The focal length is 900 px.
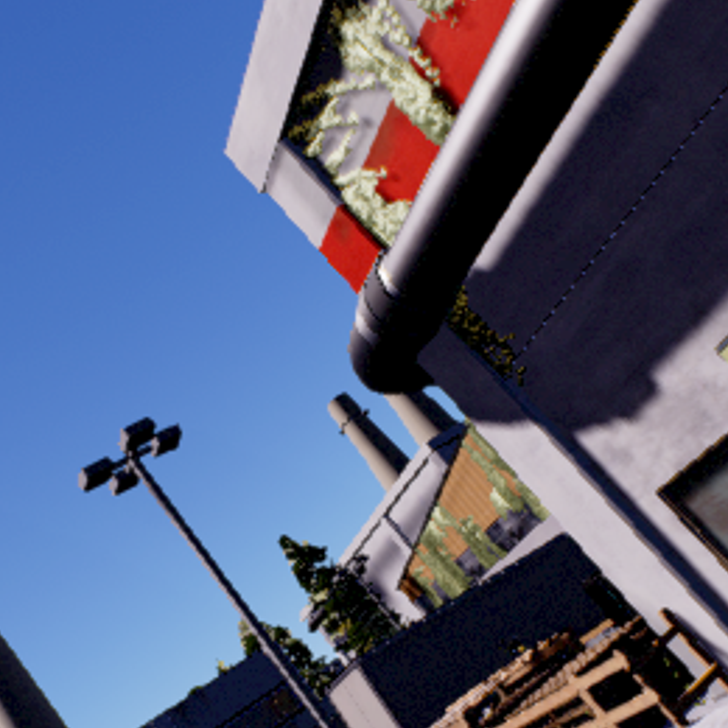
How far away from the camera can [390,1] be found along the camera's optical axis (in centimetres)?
1217

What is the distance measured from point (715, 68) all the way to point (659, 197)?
135 centimetres

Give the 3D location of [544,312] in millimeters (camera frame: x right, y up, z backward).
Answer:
(2246, 558, -12002)

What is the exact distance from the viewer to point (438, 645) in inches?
943

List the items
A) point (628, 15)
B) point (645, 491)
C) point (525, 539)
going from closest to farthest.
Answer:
1. point (628, 15)
2. point (645, 491)
3. point (525, 539)

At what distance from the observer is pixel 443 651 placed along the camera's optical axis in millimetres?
23904

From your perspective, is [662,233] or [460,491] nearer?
[662,233]

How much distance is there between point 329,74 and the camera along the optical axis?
1336 centimetres

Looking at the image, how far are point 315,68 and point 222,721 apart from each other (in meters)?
42.2

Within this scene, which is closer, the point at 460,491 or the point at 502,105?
the point at 502,105

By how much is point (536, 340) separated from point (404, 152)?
3.12 metres

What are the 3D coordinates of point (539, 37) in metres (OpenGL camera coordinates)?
(1.61, 3.02, -9.39)

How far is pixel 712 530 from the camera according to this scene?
11.4 m

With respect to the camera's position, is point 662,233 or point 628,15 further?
point 662,233

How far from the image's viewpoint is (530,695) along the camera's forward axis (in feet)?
46.6

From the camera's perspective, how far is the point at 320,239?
565 inches

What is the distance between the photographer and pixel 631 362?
11.3 metres

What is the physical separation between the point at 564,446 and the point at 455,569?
32312 millimetres

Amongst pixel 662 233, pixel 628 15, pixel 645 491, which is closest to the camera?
pixel 628 15

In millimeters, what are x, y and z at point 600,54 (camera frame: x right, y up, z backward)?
(2248, 2923, -9633)

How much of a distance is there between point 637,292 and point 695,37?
8.77ft

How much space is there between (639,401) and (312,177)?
589 centimetres

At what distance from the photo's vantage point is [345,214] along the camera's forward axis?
1377cm
